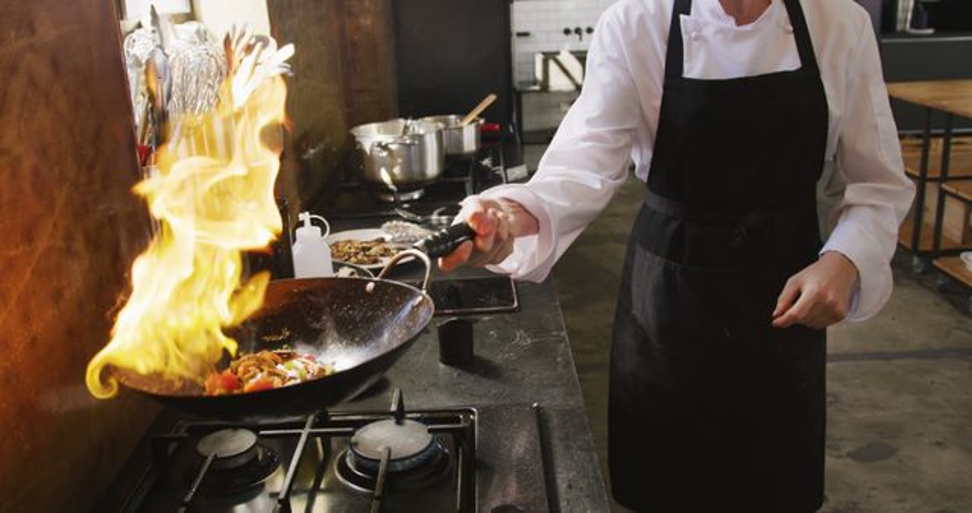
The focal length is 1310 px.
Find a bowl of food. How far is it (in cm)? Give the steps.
Pixel: (363, 248)
Edge pixels: (328, 245), (401, 249)
Size in the image = sqrt((401 - 328)**2 + (249 - 245)**2) = 73 px
Real size ~ 14.4 cm
Distance from the camera = focal length * real size / size in the image = 1310 * 14.4 / 73 = 258.4 cm
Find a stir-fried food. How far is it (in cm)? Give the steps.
Pixel: (266, 372)
Edge pixels: (207, 381), (333, 368)
Size in the image = sqrt((333 - 207)**2 + (381 - 368)**2) = 127 px
Real size ~ 16.1 cm
Distance from the camera = focal length * real size / size in the image = 1310 * 16.1 / 127 = 166.1 cm
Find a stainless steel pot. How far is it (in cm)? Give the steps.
Pixel: (401, 154)
Edge pixels: (357, 147), (444, 157)
Size in the image = sqrt((444 - 357)**2 + (157 - 147)**2) = 88 px
Real size ~ 19.9 cm
Distance from the camera = focal length * real size / size in the image = 1310 * 19.9 / 88 = 296.2 cm
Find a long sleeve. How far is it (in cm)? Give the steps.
Pixel: (869, 179)
Edge pixels: (866, 25), (869, 316)
Size in the image = sqrt((869 - 866)**2 + (316 - 25)**2) = 291 px
Real size ~ 45.2 cm
Distance from the camera = focal length * real size / size in the image = 1310 * 45.2 / 291 = 203.5 cm
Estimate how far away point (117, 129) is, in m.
1.794
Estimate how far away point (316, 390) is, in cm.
147.8
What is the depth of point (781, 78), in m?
2.027
